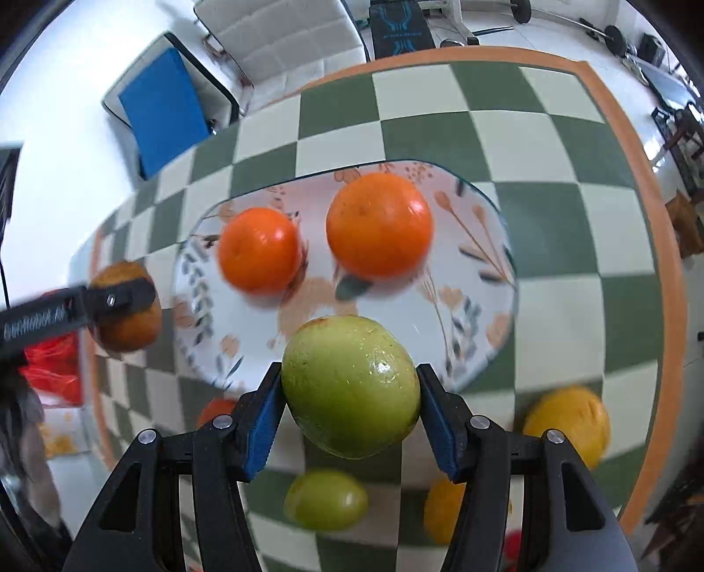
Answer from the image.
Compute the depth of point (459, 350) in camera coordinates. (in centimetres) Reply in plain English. Point (459, 350) appears at a camera distance of 16.2 centimetres.
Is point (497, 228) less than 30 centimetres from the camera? Yes.
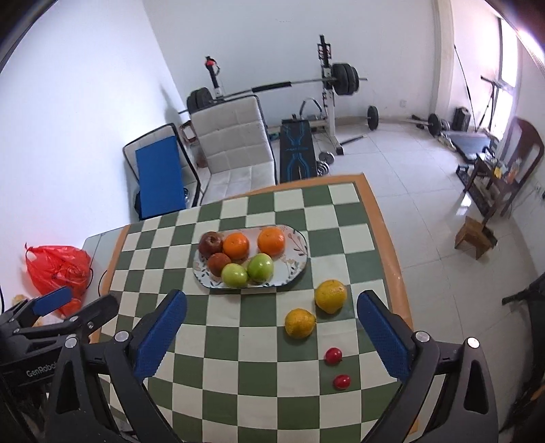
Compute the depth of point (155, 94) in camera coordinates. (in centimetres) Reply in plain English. Point (155, 94) appears at a camera distance of 137.2 centimetres.
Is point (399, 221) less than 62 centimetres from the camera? No.
